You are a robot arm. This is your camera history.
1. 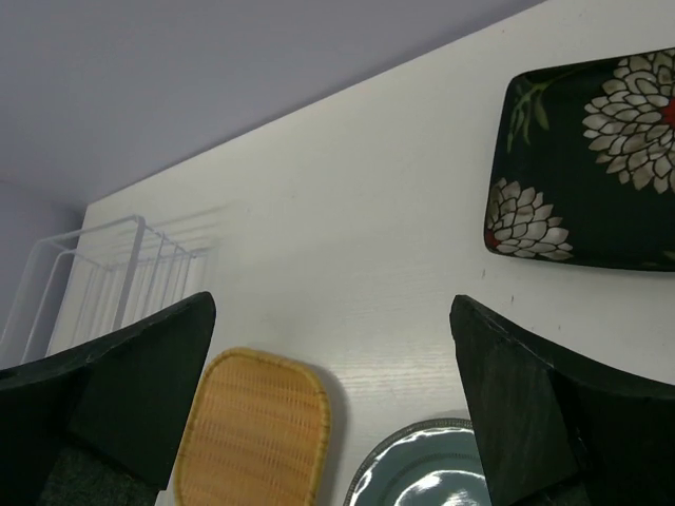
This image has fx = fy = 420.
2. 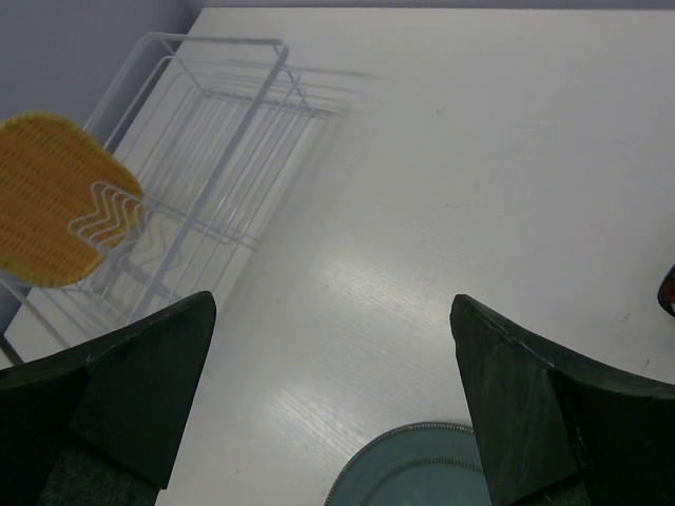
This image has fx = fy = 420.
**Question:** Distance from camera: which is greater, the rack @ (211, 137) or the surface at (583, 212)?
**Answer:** The rack @ (211, 137).

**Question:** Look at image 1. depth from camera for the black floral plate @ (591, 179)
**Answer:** Approx. 35.6cm.

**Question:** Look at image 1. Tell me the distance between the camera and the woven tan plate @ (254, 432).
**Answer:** Approx. 46.0cm.

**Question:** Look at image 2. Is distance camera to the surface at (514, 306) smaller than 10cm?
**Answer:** No.

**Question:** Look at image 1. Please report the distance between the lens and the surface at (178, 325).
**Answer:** Approx. 11.9cm.

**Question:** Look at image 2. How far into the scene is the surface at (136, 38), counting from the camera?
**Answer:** Approx. 76.5cm.

